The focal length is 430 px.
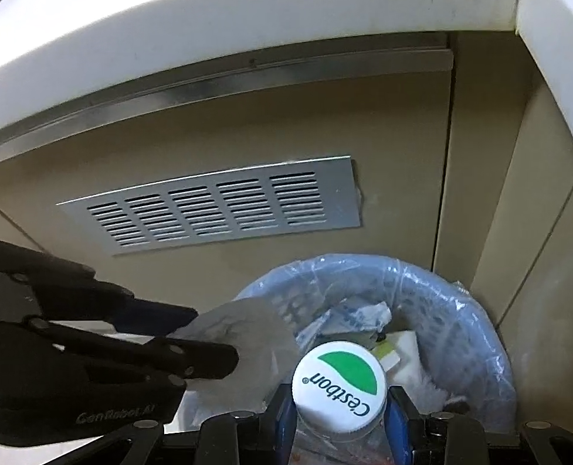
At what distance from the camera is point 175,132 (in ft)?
0.881

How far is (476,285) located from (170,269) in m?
0.297

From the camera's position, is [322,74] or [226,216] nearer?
[322,74]

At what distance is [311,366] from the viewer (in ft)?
0.406

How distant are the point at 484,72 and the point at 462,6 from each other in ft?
0.211

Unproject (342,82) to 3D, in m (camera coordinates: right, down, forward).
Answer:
(0.030, -0.085, 0.236)

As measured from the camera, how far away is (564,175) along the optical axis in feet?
0.636

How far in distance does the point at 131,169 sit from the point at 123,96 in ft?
0.285

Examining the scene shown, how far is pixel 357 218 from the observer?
34.6cm

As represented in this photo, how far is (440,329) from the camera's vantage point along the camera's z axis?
360mm

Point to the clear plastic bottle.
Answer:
(335,396)

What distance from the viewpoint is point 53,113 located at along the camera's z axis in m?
0.225

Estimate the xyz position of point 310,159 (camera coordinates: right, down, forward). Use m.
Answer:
(0.015, -0.049, 0.292)

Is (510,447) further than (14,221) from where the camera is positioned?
No

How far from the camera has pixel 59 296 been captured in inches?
7.52

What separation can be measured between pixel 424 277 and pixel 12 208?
1.175 feet

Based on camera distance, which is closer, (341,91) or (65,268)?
(65,268)

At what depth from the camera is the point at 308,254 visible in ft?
1.297
